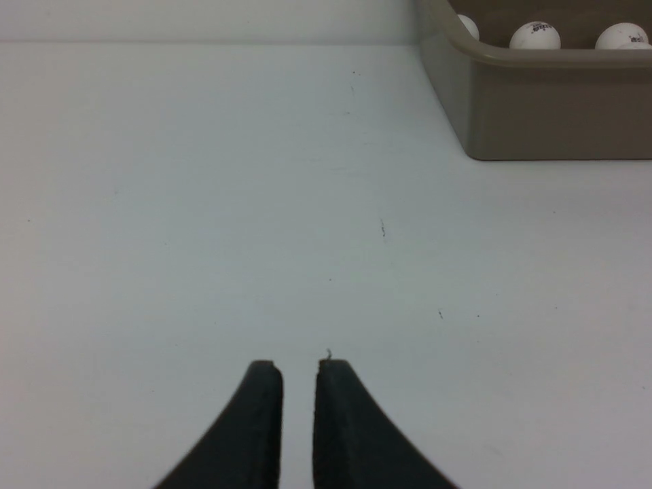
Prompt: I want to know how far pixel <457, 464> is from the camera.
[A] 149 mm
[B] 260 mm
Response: [B] 260 mm

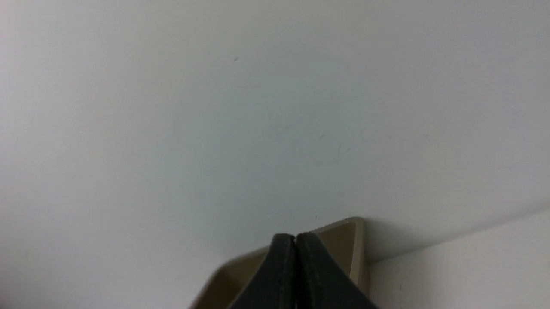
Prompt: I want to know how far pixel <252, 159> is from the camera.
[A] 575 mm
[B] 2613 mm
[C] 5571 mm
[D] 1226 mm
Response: [A] 575 mm

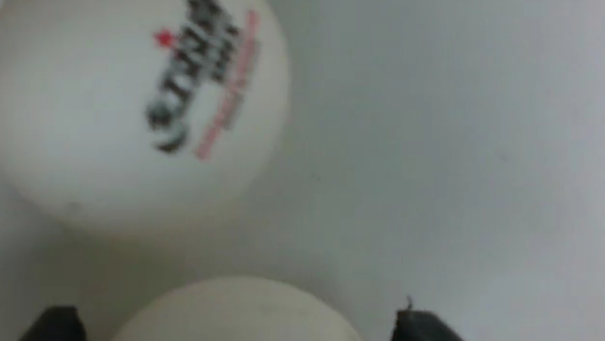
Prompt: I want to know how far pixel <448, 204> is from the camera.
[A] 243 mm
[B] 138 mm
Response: [B] 138 mm

